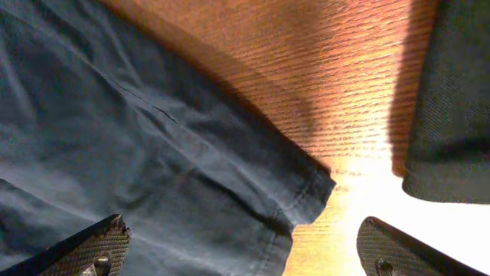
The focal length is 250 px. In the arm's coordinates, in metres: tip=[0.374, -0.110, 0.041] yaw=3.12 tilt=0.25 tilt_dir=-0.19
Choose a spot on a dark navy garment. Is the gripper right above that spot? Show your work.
Dark navy garment: pixel (130, 142)
Spot straight below the gripper: (258, 183)
Offset right in the image: about -0.078 m
Offset up in the image: about 0.010 m
Image right, in the arm's axes = (cos(yaw), sin(yaw)) = (cos(3.12), sin(3.12)) = (-1.000, 0.022)
Image up, in the arm's axes = (-sin(yaw), cos(yaw)) = (-0.022, -1.000)
Move = offset right * image right + offset up * image up = -0.078 * (-1.000, 0.022) + 0.010 * (-0.022, -1.000) = (0.078, -0.012) m
New position = tip + move = (0.374, -0.110) + (0.078, -0.012) = (0.452, -0.122) m
Length of the move = sqrt(0.078^2 + (-0.012)^2) = 0.079 m
Lined up (within 0.02 m)? 0.079 >= 0.02, so no
